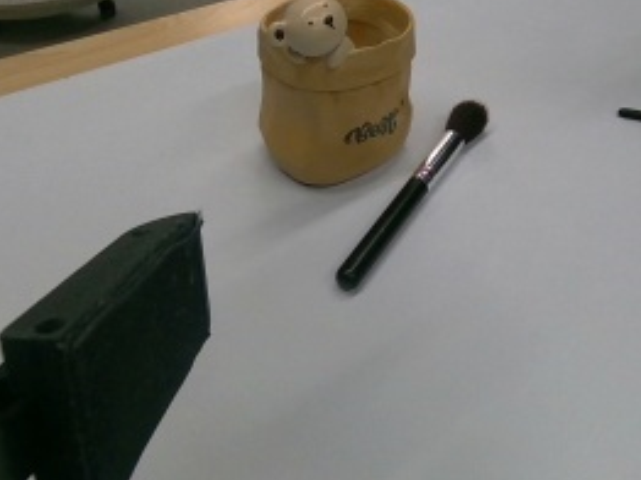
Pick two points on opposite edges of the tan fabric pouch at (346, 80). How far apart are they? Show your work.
Actual span ≈ 7.4 cm
Endpoints: (263, 80), (409, 80)
Span in pixels = 409 - 263 = 146 px
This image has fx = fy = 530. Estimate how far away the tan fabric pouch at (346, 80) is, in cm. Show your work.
Depth = focal length · actual span / span in pixels = 530 · 7.4 / 146 = 26.9 cm
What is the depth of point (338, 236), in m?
0.26
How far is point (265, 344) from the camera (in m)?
0.22
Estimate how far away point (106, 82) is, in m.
0.36
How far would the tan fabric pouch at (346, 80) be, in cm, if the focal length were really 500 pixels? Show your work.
Depth = focal length · actual span / span in pixels = 500 · 7.4 / 146 = 25.3 cm
